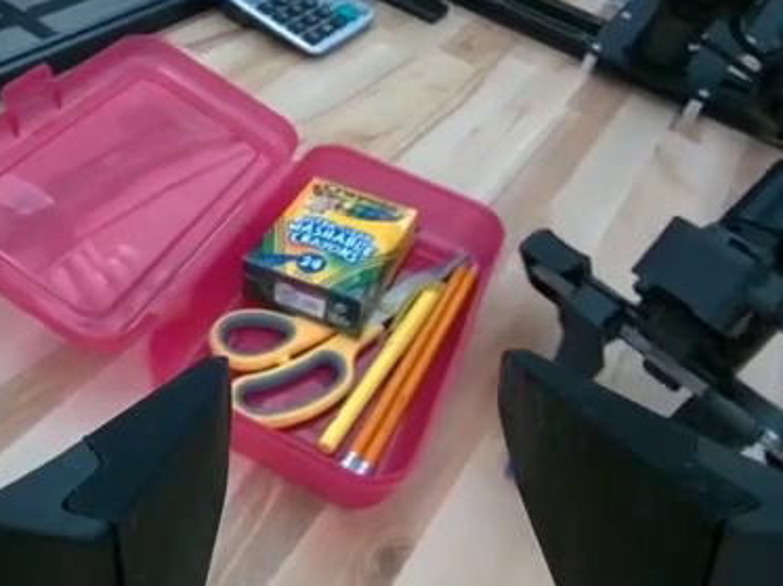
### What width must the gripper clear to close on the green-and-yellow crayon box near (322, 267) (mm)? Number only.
75

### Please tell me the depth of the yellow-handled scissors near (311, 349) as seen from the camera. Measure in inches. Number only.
14.8

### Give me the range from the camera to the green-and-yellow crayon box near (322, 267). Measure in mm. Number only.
378

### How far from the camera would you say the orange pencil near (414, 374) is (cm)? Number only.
36.9

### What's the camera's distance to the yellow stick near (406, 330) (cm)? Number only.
38.5

